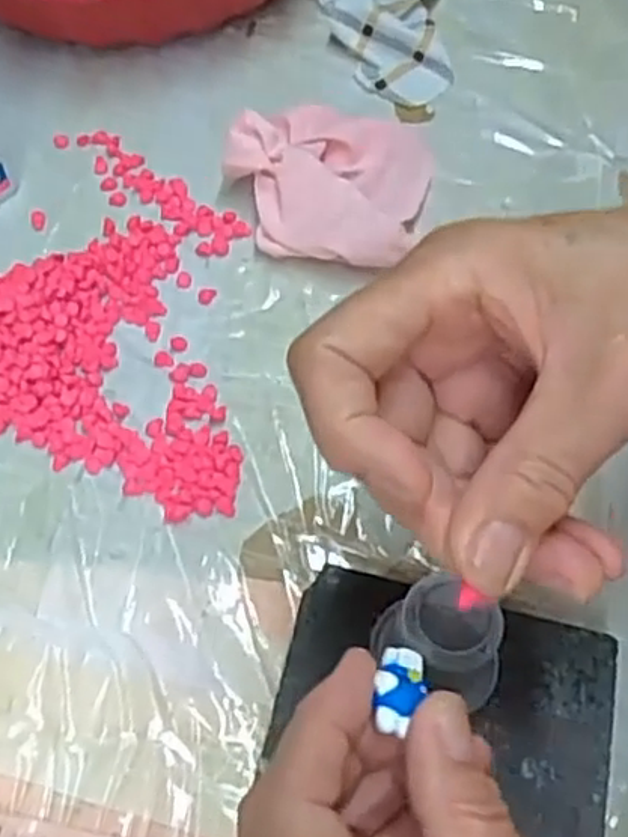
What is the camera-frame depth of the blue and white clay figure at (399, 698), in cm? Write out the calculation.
Edge pixels: (404, 647), (396, 738)
Physical size across the line of sight ≈ 2.2 cm
Size in pixels = sqrt((404 - 396)^2 + (738 - 647)^2) = 91 px
Focal length ≈ 890 px
Distance = focal length * physical size / size in pixels = 890 * 2.2 / 91 = 21.5 cm
